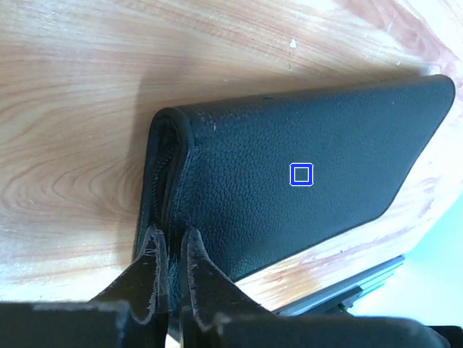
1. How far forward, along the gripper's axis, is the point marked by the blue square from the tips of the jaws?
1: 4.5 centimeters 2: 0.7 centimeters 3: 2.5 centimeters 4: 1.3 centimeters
1: 4.5 centimeters
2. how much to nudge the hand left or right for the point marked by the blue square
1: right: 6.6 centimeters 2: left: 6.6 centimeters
1: right: 6.6 centimeters
